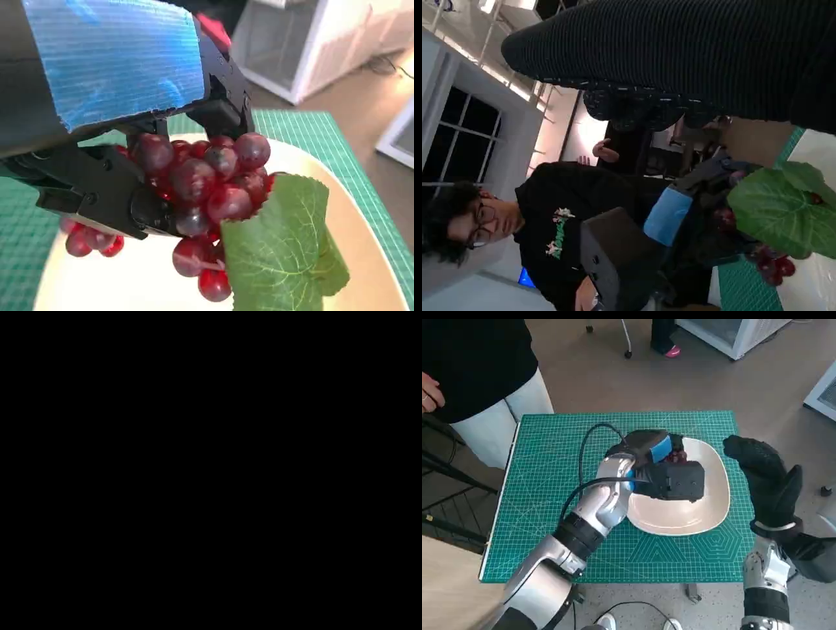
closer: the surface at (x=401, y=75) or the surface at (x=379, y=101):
the surface at (x=379, y=101)
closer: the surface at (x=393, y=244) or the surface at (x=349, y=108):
the surface at (x=393, y=244)
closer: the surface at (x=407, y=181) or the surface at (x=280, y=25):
the surface at (x=407, y=181)
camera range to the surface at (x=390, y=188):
126 centimetres
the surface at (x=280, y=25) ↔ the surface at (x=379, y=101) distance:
96 centimetres
